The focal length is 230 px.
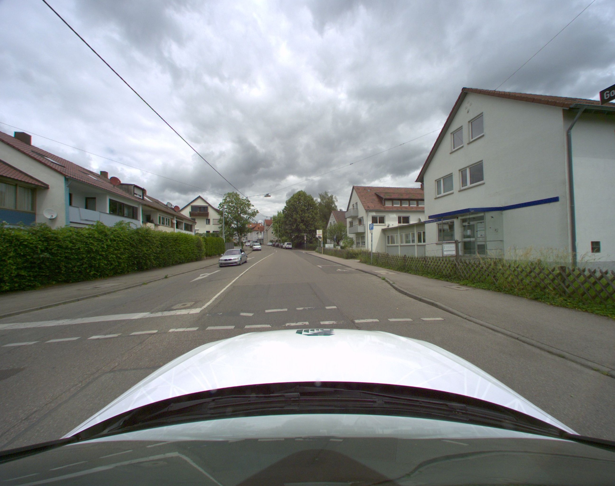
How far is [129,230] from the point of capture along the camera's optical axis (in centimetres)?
1439

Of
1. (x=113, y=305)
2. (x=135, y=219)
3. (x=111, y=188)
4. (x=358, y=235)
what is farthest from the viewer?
(x=358, y=235)

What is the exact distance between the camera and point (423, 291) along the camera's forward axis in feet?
22.9

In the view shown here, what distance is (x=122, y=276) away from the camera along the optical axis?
44.0ft

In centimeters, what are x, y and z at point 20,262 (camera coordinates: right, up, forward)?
(-1120, -81, 883)

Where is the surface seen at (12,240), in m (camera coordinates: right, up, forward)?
(-11.17, 0.06, 8.58)

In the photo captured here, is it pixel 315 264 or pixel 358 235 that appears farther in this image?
pixel 358 235

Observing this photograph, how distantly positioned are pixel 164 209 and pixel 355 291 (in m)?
33.9

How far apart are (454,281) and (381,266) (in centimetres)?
614

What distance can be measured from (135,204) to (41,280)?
1666cm

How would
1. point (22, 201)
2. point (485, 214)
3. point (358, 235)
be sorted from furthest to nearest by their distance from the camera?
point (358, 235) > point (22, 201) > point (485, 214)

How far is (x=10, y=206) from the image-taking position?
540 inches

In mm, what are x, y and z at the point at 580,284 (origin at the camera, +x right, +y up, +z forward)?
(5868, -924, 5026)

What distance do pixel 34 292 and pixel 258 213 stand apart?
144ft

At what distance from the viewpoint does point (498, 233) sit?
12.4m

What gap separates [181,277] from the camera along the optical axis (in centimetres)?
1323

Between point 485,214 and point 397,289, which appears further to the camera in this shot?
point 485,214

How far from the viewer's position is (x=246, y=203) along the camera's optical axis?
166 feet

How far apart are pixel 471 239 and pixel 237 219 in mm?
44421

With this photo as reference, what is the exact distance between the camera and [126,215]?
23282 mm

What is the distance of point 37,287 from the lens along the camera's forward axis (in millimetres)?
9820

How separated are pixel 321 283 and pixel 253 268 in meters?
7.83

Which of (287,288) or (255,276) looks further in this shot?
(255,276)
